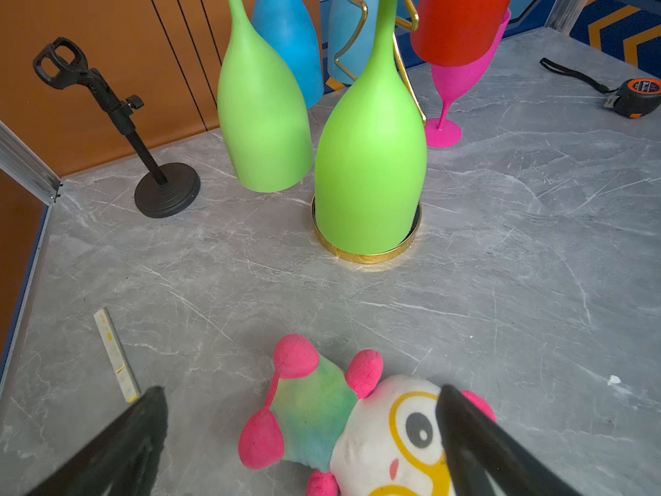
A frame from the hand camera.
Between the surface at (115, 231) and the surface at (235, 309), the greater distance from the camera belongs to the surface at (115, 231).
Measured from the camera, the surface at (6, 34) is 36.0 cm away.
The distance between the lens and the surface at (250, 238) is 40.8 cm.
